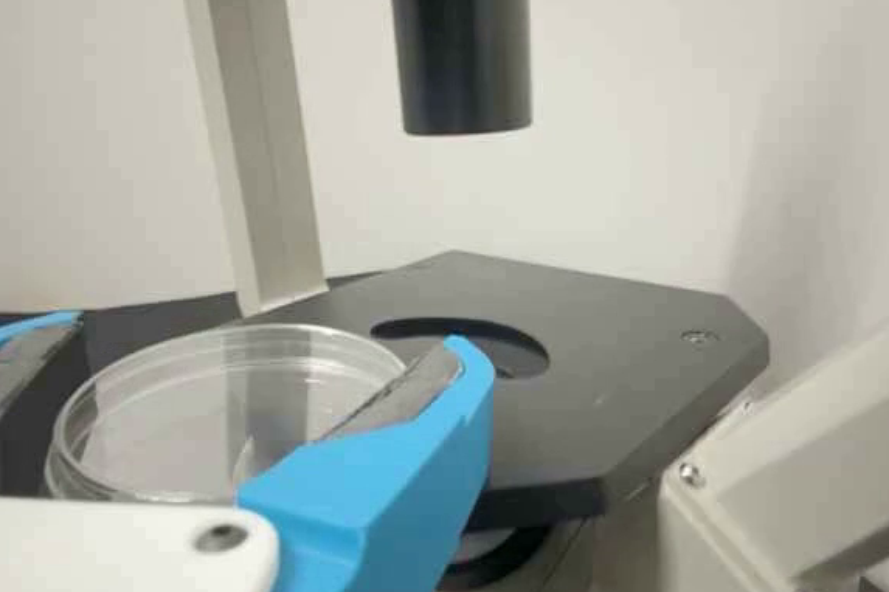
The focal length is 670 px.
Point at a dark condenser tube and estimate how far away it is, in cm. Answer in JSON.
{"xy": [456, 20], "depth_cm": 22.2}
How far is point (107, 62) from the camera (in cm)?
89.5
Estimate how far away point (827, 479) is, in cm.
17.1
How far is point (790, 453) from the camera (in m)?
0.18
